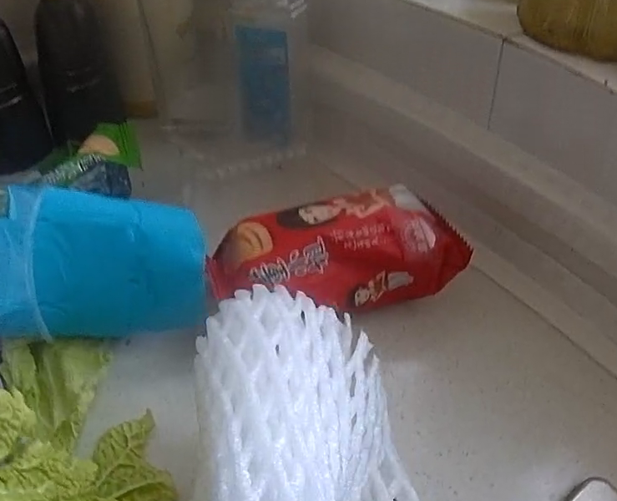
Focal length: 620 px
The spot at pixel (348,127) and the spot at pixel (316,431): which of them is farther from the lens? Return JSON. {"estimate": "spot at pixel (348,127)"}
how far the spot at pixel (225,478) from the spot at pixel (565,50)
Answer in cm. Return JSON. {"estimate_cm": 25.8}
which one closer to camera, the spot at pixel (490,33) or the spot at pixel (118,127)? Return JSON. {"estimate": "spot at pixel (490,33)"}
How much farther than the spot at pixel (225,478) is the spot at pixel (422,326) from the camera? Answer in cm. Return JSON. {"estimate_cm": 16.8}
Guess how far the spot at pixel (565,50) is from the lens. Answer in cm. Return JSON. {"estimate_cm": 27.7}
